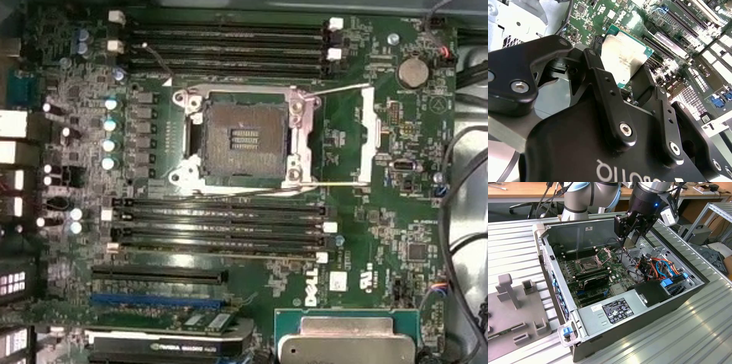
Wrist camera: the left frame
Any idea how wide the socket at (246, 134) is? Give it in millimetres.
Best guess: 86 mm.

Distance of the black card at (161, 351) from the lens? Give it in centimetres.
Approximately 27.1 cm.

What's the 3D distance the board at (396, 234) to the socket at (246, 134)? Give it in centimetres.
They're about 12.4 cm apart.

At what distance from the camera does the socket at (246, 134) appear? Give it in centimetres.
It's about 33.7 cm away.

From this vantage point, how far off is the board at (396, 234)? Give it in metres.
Roughly 0.337 m.

